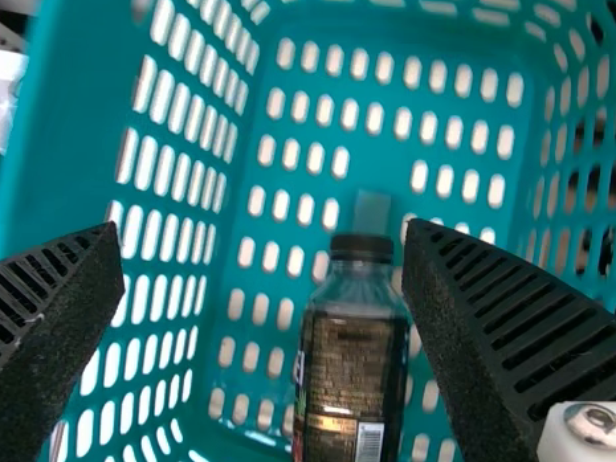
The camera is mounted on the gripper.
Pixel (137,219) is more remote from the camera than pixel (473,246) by 14.2 centimetres.
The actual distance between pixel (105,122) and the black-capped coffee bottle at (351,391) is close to 19.5 centimetres.
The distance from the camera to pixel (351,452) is 29.6 centimetres.
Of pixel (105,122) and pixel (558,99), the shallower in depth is pixel (105,122).
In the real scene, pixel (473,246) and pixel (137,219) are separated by 19.0 centimetres, point to point.
